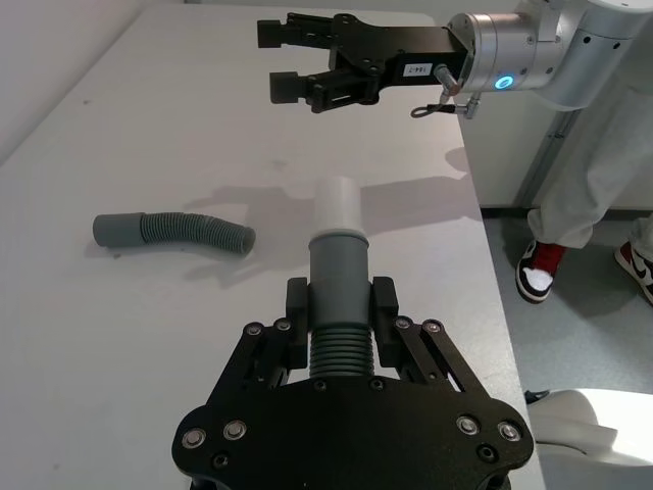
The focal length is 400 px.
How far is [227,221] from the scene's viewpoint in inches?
13.87

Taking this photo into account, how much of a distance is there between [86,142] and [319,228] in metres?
0.391

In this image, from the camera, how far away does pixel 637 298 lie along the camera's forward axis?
1.260m

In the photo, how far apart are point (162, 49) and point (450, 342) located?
618 mm

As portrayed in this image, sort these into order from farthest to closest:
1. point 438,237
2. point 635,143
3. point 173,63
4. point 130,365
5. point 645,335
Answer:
1. point 645,335
2. point 635,143
3. point 173,63
4. point 438,237
5. point 130,365

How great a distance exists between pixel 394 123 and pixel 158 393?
1.244 ft

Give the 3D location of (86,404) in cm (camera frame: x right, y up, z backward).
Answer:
(-15.7, -10.4, -26.1)

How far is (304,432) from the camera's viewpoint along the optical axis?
10.4cm

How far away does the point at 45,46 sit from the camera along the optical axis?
1.582 feet

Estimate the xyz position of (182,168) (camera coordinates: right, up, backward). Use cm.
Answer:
(-15.0, 8.1, -41.8)

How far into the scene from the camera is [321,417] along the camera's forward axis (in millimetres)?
109

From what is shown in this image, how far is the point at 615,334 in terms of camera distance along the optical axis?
1.170m

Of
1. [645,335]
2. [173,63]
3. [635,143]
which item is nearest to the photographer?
[173,63]

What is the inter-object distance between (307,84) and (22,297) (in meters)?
0.274

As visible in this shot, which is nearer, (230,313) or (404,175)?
(230,313)

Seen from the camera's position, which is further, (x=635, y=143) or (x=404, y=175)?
(x=635, y=143)

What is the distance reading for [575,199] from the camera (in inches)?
41.86

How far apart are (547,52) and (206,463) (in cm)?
34.3

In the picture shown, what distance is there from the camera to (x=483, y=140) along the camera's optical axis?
3.835 feet

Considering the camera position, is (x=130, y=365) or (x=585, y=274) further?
(x=585, y=274)

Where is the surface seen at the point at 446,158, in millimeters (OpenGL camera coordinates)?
(132, 96, -438)

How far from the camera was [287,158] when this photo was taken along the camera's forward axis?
1.413 ft

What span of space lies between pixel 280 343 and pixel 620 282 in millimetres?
1522
